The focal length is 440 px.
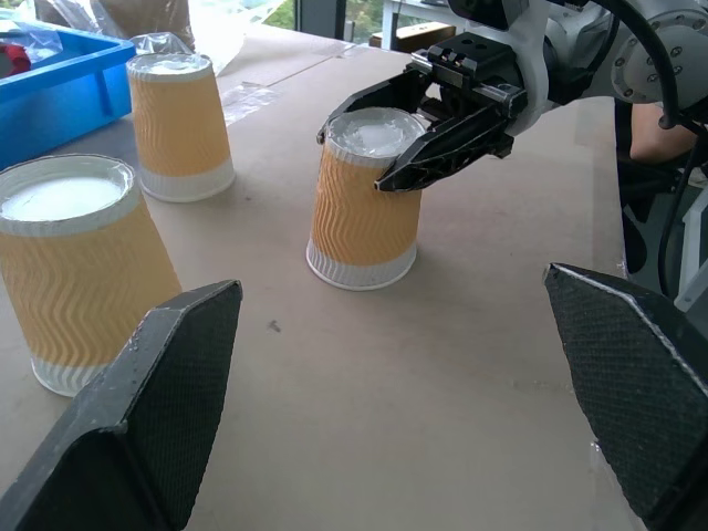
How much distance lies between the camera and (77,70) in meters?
0.342

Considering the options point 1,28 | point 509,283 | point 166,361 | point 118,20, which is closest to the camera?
point 166,361

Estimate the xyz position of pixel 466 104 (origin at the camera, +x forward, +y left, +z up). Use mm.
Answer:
(239, -60, 90)

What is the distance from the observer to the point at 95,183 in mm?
178

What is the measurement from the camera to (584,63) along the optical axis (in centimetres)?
26.1

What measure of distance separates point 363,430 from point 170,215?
8.02 inches

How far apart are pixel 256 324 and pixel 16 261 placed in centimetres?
10.5

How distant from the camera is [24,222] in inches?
6.06

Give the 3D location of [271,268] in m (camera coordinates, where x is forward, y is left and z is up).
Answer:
(0.263, 0.051, 0.000)

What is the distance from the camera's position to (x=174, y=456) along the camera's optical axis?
66 mm

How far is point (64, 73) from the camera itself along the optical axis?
331 millimetres

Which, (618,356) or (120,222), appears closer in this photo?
(618,356)

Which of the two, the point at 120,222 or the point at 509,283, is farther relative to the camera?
the point at 509,283

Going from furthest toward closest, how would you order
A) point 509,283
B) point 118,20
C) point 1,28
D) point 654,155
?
point 654,155 > point 118,20 > point 1,28 > point 509,283

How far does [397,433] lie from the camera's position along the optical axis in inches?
7.33

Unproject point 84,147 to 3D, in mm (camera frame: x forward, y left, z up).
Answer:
(365, 229, 102)

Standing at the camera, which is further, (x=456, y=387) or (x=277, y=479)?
(x=456, y=387)

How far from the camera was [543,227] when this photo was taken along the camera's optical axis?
32.6 centimetres

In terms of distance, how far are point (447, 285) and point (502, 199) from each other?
12.8cm

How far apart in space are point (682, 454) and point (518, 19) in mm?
238

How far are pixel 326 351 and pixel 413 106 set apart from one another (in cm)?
15.6

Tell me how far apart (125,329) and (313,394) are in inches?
3.42

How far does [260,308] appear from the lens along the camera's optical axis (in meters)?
0.237
